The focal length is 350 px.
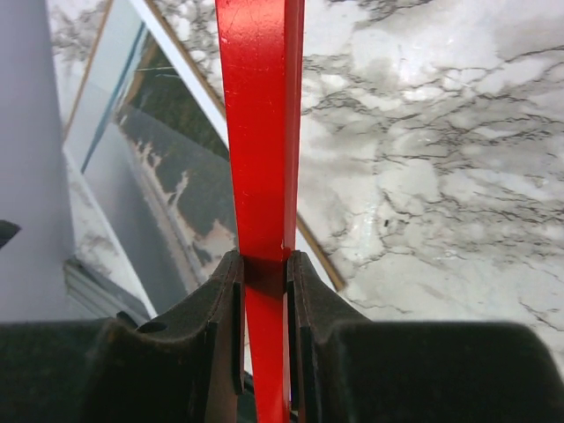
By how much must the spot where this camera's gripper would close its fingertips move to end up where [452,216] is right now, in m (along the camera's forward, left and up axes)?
(0.083, -0.119, 0.018)

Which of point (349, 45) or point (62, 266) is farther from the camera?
point (62, 266)

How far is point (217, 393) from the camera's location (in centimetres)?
8.3

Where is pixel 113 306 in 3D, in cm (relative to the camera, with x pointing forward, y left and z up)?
(56.6, 28.2, -15.3)

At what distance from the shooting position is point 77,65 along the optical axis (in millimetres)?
467

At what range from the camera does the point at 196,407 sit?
69 mm

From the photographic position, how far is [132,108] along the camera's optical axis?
40.7 cm

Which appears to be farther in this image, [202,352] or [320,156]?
[320,156]

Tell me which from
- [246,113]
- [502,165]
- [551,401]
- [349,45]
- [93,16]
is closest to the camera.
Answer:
[551,401]

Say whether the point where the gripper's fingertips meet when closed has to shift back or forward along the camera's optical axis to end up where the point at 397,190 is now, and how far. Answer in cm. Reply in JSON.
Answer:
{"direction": "forward", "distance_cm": 10.1}

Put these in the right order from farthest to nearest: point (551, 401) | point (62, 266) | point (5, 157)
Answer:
1. point (62, 266)
2. point (5, 157)
3. point (551, 401)

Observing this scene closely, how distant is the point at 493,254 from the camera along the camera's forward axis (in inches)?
8.75

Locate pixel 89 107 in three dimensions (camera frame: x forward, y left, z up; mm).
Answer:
(466, 265, 143)

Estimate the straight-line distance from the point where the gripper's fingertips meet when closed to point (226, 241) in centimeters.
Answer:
21.8

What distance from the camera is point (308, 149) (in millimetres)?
284

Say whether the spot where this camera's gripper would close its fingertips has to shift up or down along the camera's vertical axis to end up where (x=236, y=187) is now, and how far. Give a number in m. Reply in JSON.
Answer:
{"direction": "up", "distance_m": 0.028}

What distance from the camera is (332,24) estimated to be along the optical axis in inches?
9.86

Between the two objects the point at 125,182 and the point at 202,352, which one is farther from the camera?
the point at 125,182

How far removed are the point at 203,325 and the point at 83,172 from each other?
53.6 cm

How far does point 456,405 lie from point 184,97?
367mm

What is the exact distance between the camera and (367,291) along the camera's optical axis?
0.283 m

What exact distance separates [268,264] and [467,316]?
0.180 metres

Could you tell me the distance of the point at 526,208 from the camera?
8.12 inches

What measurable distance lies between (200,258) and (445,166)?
0.273 meters

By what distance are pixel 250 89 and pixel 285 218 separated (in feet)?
0.146

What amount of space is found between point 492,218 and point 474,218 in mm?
10

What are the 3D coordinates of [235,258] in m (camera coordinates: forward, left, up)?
(0.130, 0.018, -0.017)
